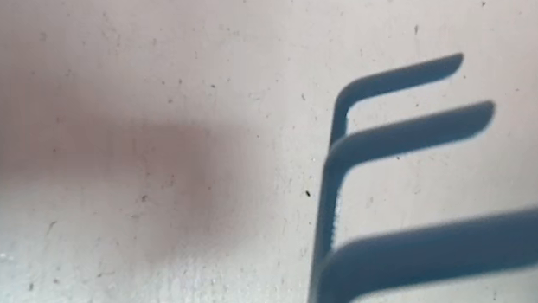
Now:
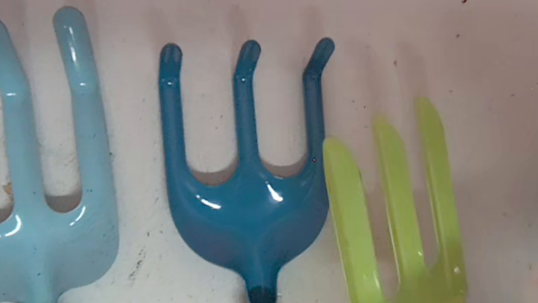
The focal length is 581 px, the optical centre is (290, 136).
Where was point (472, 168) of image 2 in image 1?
[467, 178]
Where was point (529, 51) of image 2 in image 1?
out of view
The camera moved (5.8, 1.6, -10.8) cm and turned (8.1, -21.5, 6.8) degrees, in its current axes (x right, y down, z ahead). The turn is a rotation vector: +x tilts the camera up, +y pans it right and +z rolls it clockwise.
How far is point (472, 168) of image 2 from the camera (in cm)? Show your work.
Match in image 1: (467, 178)
Lens distortion: small
Without the rotation = (467, 178) rotated by (-8.1, 21.5, -6.8) degrees = (769, 240)
Disparity in x = 769 − 472 = 297 px
Pixels from centre = 769 − 290 = 479 px
Depth = (focal length × move right − pixels from centre × move ahead) / disparity = (581 × 5.8 − 479 × (-10.8)) / 297 = (3369.8 − (-5173.2)) / 297 = 8543 / 297 = 28.8 cm
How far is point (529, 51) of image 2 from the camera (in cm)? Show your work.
Match in image 1: out of view, so can't triangulate
Estimated depth ≈ 29.6 cm
